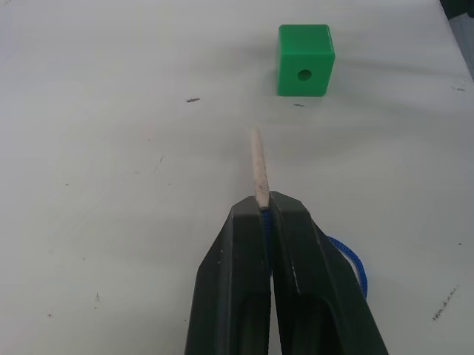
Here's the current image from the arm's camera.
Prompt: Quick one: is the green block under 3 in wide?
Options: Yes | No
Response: Yes

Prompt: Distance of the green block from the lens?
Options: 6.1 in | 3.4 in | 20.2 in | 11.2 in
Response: 6.1 in

